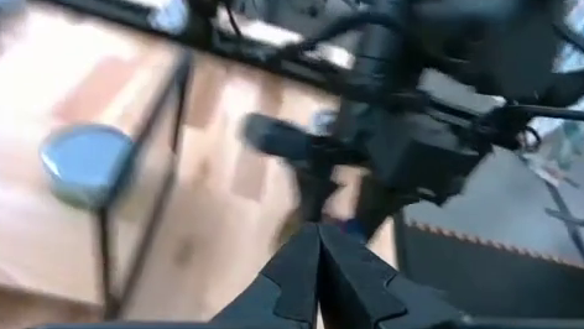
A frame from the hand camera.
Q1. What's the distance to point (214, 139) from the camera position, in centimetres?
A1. Approx. 56 centimetres

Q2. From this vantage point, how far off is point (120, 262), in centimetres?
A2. Approx. 36 centimetres

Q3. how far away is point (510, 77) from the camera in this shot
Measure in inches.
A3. Approx. 9 inches

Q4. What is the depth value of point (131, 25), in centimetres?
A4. Approx. 70 centimetres

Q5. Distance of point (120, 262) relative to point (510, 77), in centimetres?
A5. Approx. 34 centimetres

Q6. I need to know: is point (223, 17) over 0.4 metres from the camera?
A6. Yes

